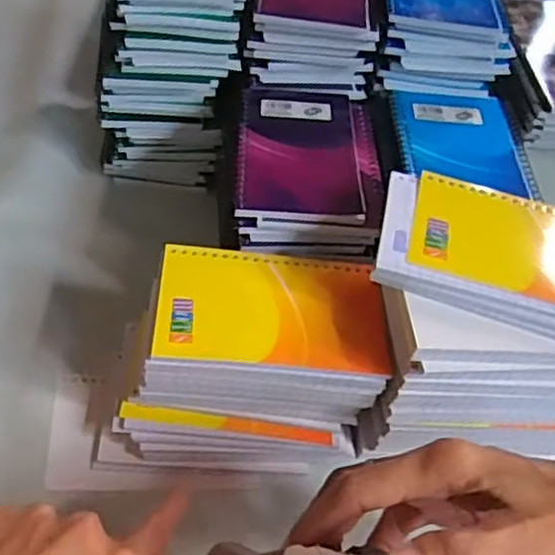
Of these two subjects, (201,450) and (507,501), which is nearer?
(507,501)

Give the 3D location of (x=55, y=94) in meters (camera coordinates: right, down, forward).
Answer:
(-0.211, -0.175, 0.629)

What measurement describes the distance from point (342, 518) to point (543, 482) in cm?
8.4

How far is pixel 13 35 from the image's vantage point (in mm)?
677

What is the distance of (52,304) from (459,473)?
12.23 inches

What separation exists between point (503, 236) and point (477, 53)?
183 mm

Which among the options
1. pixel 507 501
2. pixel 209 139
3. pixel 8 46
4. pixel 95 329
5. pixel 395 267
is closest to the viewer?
pixel 507 501

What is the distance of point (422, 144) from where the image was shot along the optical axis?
0.482 meters

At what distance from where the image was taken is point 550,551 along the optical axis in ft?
0.904

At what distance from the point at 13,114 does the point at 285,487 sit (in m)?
0.416

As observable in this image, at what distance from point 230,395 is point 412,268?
0.125 meters

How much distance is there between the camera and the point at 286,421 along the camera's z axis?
1.377 feet

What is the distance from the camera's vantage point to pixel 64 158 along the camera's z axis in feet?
1.911

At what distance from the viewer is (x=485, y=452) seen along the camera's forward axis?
1.010 ft

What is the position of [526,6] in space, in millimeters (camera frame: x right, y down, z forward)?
(272, -297, 755)

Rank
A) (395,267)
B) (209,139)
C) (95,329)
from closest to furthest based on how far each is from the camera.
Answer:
(395,267) → (95,329) → (209,139)

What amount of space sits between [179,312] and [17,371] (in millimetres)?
140

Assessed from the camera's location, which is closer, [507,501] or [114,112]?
[507,501]

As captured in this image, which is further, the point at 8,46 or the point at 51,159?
the point at 8,46

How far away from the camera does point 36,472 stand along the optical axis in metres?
0.405

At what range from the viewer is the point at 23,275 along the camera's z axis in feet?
1.639

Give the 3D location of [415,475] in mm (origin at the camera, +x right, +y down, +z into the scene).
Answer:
(59, 85, 305)

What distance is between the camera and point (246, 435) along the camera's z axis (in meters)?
0.424
